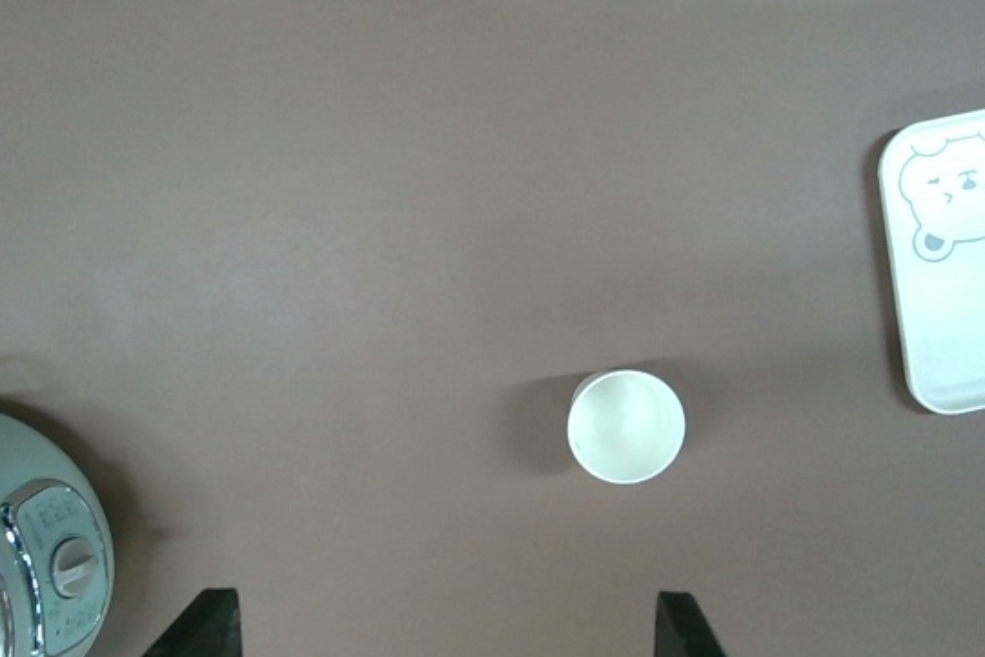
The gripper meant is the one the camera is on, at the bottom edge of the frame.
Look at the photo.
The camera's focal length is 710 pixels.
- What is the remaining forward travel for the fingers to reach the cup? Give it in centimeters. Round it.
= 34
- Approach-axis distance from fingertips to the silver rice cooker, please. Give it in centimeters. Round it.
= 28
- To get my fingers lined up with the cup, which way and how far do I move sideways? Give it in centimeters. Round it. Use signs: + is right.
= 10
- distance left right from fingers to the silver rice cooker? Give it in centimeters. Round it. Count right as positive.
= -30
